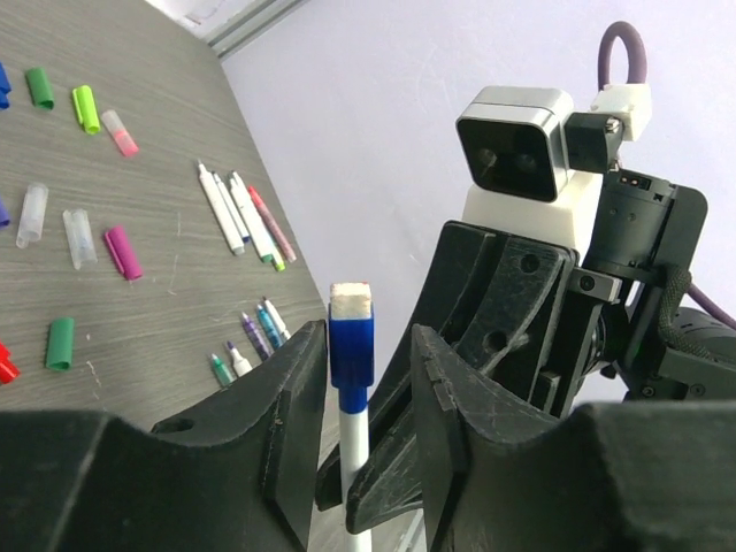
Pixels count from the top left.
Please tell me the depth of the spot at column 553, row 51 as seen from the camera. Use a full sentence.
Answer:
The distance between the lens and the spot at column 553, row 51 is 0.612 metres.
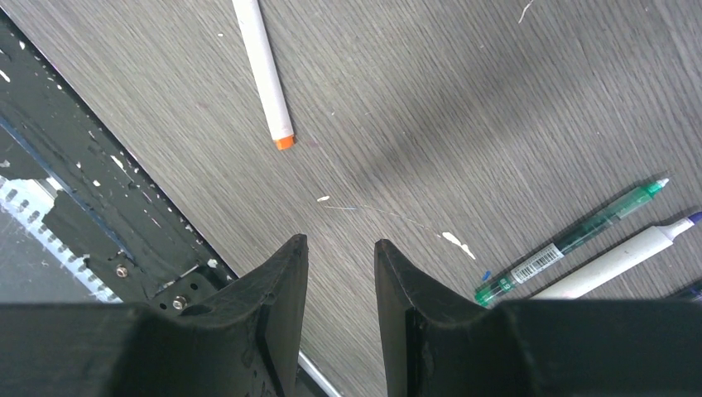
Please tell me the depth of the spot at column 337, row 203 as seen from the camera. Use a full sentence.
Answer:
The distance between the lens and the spot at column 337, row 203 is 0.228 metres.
